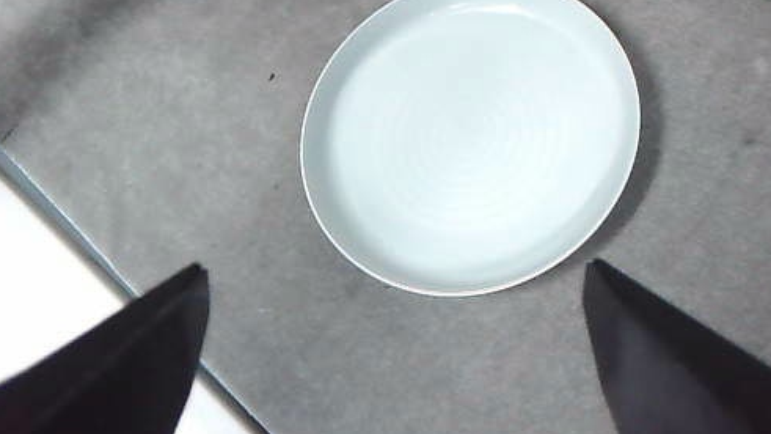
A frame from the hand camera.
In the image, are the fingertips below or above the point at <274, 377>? Above
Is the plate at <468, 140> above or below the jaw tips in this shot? Above
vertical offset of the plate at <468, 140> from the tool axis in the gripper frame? Down 8.2cm
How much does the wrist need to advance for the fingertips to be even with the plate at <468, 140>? 25.2cm
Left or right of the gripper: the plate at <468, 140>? Right
